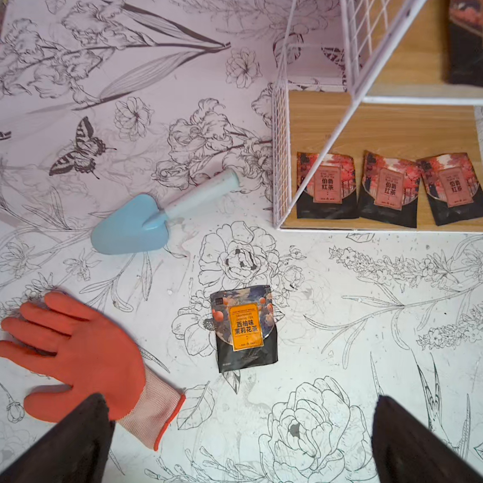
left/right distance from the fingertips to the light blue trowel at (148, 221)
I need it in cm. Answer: 12.2 centimetres left
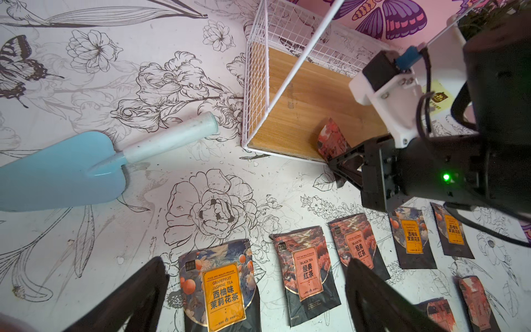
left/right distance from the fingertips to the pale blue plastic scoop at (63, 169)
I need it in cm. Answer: 18.3 centimetres left
